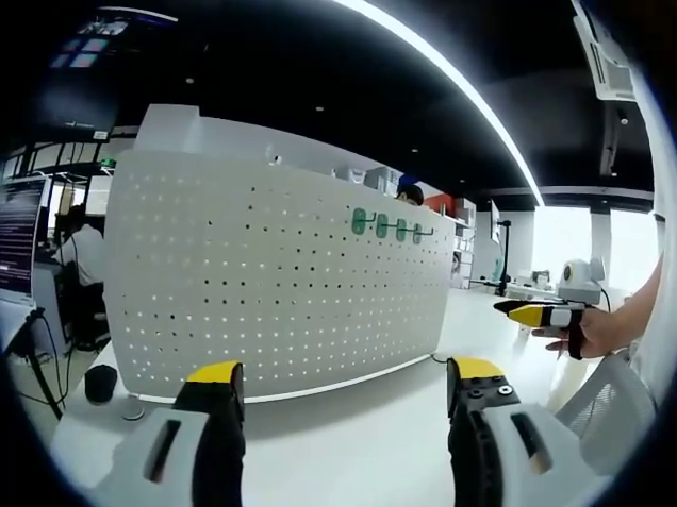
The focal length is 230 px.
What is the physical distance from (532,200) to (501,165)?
173.1 cm

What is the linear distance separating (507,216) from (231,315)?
6032 mm

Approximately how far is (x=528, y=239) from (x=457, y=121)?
3.552m

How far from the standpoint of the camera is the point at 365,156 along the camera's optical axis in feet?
10.973

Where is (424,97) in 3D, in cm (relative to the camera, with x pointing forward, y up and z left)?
(198.3, 179.9, -96.6)

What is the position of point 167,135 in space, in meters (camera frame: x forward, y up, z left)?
(1.757, 1.368, 1.967)

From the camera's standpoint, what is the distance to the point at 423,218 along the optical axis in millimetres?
465

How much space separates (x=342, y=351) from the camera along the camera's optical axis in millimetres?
382

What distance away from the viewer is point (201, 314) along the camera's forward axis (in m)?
0.257

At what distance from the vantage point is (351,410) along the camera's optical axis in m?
0.310

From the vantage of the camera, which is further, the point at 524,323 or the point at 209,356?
the point at 209,356

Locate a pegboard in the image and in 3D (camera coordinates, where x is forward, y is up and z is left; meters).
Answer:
(265, 286), at (0.303, -0.046, 0.103)

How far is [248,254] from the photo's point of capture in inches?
11.34

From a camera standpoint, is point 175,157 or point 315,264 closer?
point 175,157

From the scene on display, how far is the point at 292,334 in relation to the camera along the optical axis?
1.085 feet

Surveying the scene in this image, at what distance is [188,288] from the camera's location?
0.247 metres

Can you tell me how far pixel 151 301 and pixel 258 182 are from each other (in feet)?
0.728

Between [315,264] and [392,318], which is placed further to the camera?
[392,318]
